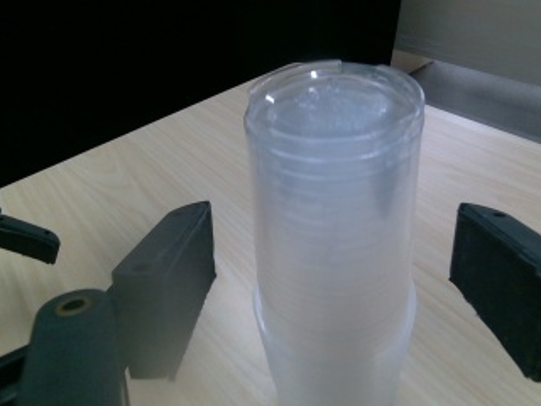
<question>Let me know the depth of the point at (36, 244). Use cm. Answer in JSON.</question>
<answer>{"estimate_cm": 25.4}</answer>
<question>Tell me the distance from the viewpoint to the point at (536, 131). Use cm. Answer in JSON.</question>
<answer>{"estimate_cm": 152.2}</answer>
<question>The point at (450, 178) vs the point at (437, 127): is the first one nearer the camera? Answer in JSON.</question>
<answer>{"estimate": true}</answer>
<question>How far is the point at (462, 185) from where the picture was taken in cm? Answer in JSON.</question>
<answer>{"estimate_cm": 34.0}</answer>
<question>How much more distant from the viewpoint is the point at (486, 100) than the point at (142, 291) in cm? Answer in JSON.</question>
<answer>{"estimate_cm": 165.3}</answer>
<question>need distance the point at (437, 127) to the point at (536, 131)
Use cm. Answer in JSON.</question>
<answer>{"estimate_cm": 149.1}</answer>
